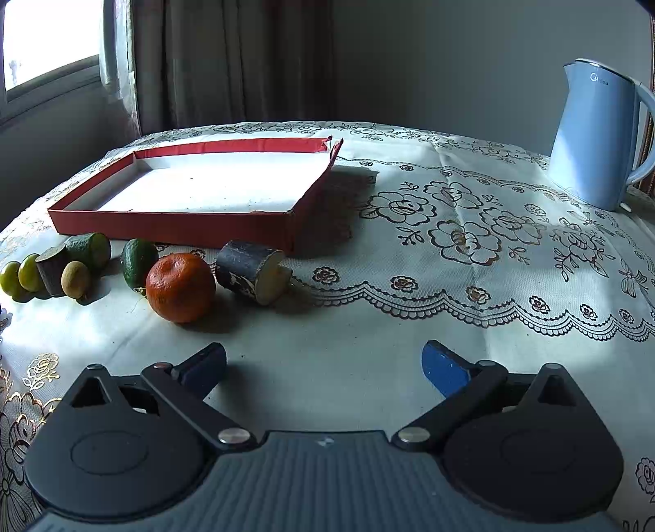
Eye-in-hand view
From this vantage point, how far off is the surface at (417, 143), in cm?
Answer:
45.5
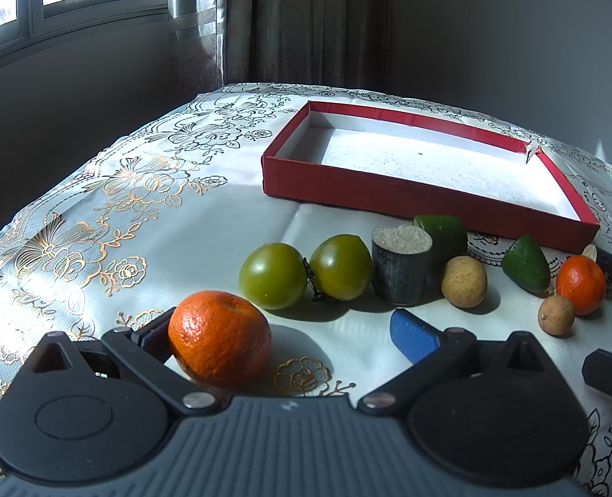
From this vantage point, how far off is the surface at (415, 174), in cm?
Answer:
28.2
